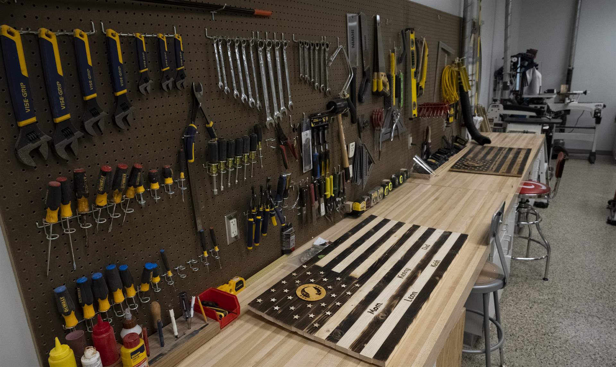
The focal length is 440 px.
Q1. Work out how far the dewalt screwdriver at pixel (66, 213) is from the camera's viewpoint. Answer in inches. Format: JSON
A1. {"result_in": 39.2}

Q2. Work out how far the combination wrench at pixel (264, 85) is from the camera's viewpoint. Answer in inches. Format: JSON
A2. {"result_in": 57.6}

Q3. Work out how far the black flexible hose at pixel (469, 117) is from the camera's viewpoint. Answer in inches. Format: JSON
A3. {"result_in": 135.1}

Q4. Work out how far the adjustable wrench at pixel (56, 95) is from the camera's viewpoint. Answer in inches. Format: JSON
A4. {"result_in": 37.7}

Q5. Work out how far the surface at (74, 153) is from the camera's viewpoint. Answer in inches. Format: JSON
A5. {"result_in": 39.7}

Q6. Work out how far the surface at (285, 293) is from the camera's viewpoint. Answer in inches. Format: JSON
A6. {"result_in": 55.4}

